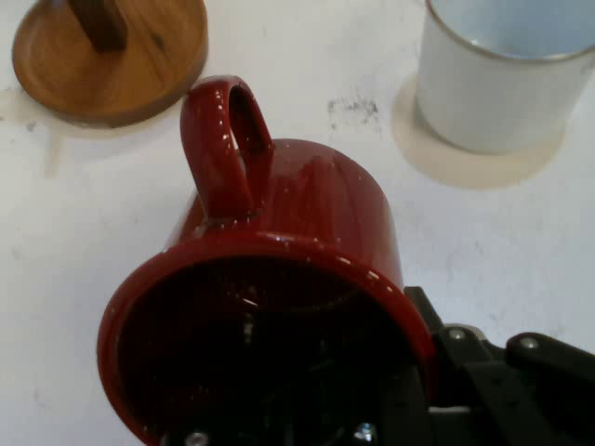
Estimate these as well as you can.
Q: Work out how far the white mug at (507,80) is from the camera's viewpoint. Report lengths in inches. Round it. Return JSON.
A: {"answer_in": 11}
Q: the depth at the spot at (570,85)? Report lengths in inches. Round it. Return JSON.
A: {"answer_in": 12}
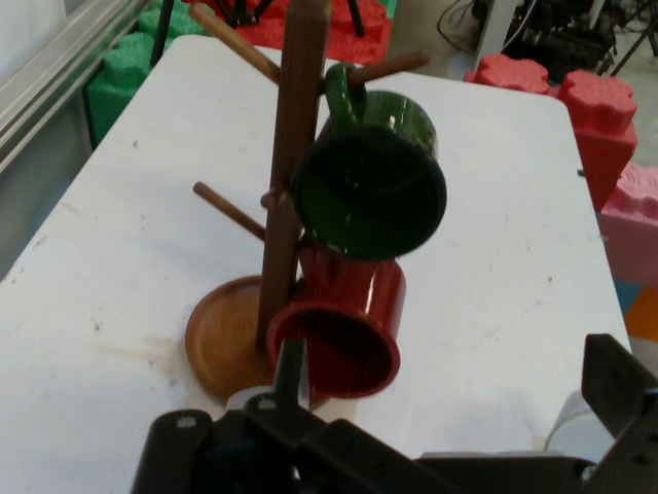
Q: Work out how far the spot at (2,225) is from the camera's viewpoint. Report lengths in inches. Round it. Return JSON.
A: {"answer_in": 38}
Q: the depth at the tree at (291,154)? Report lengths in inches. Round it. Return JSON.
A: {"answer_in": 15}
